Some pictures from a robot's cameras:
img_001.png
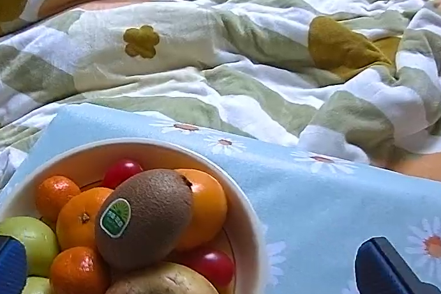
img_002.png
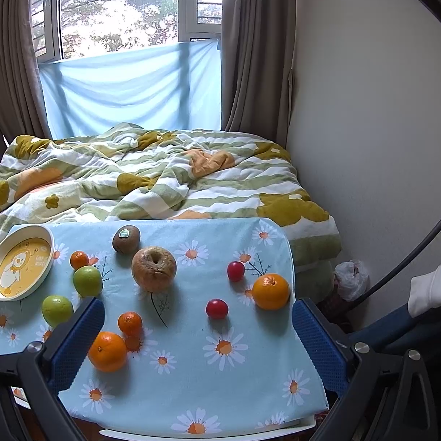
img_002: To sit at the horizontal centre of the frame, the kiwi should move right.
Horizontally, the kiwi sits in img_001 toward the left.
